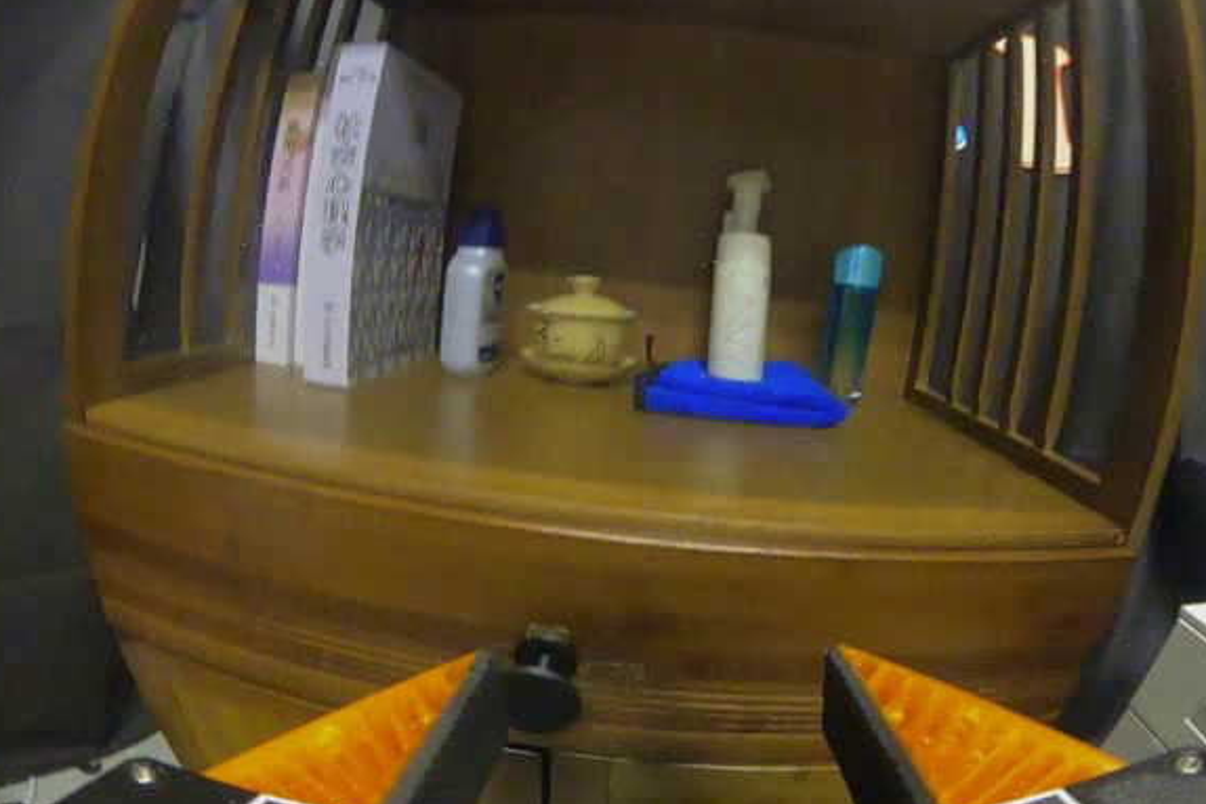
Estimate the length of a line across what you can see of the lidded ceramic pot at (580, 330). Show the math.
True size ≈ 7.6 cm
Edge pixels: (528, 330), (633, 330)
Apparent size = 633 − 528 = 105 px
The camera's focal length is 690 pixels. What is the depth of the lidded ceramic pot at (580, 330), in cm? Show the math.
Depth = focal length × true size ÷ apparent size = 690 × 7.6 ÷ 105 = 49.9 cm
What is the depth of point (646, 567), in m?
0.263
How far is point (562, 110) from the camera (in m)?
0.569
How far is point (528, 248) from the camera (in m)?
0.589
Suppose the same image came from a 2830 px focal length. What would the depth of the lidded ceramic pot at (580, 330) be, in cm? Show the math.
Depth = focal length × true size ÷ apparent size = 2830 × 7.6 ÷ 105 = 204.8 cm
